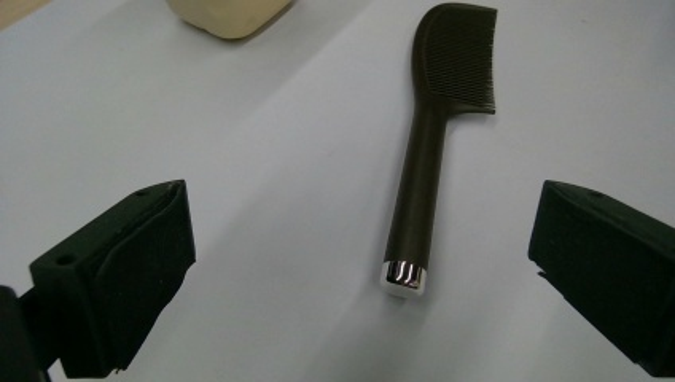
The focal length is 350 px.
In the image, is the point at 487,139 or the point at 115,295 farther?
the point at 487,139

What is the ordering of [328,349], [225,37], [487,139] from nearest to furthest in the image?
[328,349] < [487,139] < [225,37]

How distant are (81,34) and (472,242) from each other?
322 mm

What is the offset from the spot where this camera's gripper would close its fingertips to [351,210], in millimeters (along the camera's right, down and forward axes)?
(-3, 8, 67)

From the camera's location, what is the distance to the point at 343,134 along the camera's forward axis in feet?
0.668

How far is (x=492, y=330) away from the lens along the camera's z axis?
0.147 metres

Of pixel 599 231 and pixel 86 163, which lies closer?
pixel 599 231

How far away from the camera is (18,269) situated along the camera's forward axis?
0.571 feet

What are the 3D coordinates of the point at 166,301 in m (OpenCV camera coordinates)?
(-0.040, 0.026, 0.081)

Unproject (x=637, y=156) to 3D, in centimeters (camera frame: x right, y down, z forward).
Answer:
(16.1, -1.8, 18.4)

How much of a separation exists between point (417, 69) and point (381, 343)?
0.158 m

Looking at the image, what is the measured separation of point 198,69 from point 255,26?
5.1cm

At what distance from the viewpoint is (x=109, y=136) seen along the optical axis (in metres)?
0.215

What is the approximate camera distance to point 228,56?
0.804ft

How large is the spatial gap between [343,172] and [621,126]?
16.0 centimetres

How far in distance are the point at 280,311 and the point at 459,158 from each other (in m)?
0.123

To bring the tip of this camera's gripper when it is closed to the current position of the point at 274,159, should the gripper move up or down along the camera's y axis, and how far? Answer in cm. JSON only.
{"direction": "up", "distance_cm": 2.0}

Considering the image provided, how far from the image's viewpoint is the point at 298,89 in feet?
0.735

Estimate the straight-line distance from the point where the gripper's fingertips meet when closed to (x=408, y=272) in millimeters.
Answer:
47

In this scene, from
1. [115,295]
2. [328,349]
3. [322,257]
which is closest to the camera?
[115,295]

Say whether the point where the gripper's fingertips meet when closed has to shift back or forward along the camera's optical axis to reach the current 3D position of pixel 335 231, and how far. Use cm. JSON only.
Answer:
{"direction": "forward", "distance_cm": 6.2}

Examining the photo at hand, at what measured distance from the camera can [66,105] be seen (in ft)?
0.759

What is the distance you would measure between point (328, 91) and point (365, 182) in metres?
0.072

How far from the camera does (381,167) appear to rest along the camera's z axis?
191mm

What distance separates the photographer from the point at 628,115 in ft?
0.649

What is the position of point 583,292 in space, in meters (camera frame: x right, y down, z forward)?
(0.054, 0.022, 0.076)

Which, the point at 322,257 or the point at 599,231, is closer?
the point at 599,231
